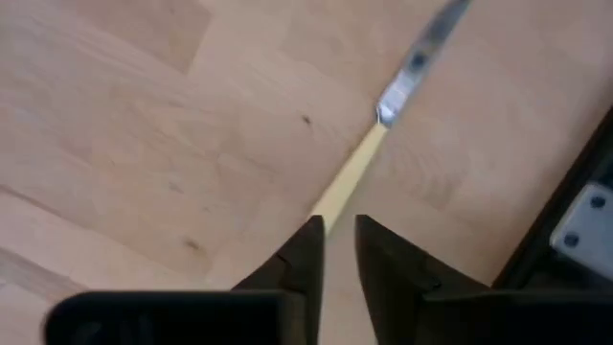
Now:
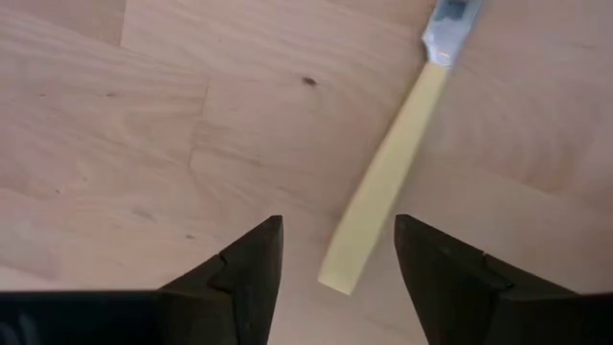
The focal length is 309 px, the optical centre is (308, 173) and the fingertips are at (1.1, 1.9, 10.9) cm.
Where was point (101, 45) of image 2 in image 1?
[174, 72]
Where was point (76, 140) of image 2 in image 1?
[138, 130]
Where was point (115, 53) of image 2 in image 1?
[183, 79]
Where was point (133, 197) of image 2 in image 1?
[170, 175]
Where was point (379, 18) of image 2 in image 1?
[354, 89]
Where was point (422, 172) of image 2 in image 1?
[365, 186]
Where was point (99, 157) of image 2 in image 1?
[152, 144]
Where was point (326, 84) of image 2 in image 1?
[316, 123]
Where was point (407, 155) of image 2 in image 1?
[357, 174]
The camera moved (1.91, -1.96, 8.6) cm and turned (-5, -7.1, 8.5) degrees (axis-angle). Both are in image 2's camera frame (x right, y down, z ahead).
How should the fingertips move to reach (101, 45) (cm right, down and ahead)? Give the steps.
Match in image 1: (174, 72)
Lens distortion: small
With the camera's turn undone = (174, 72) rotated by (5, 7.1, -8.5) degrees = (199, 65)
Shift in x = 199 − 101 = 98 px
Pixels from centre = 199 − 308 = -109 px
Depth = (focal length × move right − pixels from centre × move ahead) ÷ shift = (309 × 1.91 − (-109) × 8.6) ÷ 98 = (590.19 − (-937.4)) ÷ 98 = 1527.59 ÷ 98 = 15.6 cm
Right of the camera ≈ -10.6 cm
Down from the camera ≈ -6.6 cm
From the fingertips = (right, down, depth) − fingertips = (-10.6, -6.6, 15.6) − (1.1, 1.9, 10.9) = (-11.7, -8.5, 4.7) cm
Would closing now pinch that exact spot? no
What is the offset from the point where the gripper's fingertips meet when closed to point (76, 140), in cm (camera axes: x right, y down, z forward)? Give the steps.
Match in image 1: (138, 130)
Lens distortion: small
With the camera's turn undone = (138, 130) rotated by (5, 7.1, -8.5) degrees = (177, 127)
Shift in x = 177 − 76 = 101 px
Pixels from centre = 177 − 308 = -131 px
Depth = (focal length × move right − pixels from centre × move ahead) ÷ shift = (309 × 1.91 − (-131) × 8.6) ÷ 101 = (590.19 − (-1126.6)) ÷ 101 = 1716.79 ÷ 101 = 17.0 cm
Right of the camera ≈ -13.0 cm
Down from the camera ≈ -1.9 cm
From the fingertips = (right, down, depth) − fingertips = (-13.0, -1.9, 17.0) − (1.1, 1.9, 10.9) = (-14.1, -3.8, 6.1) cm
Would closing now pinch that exact spot? no
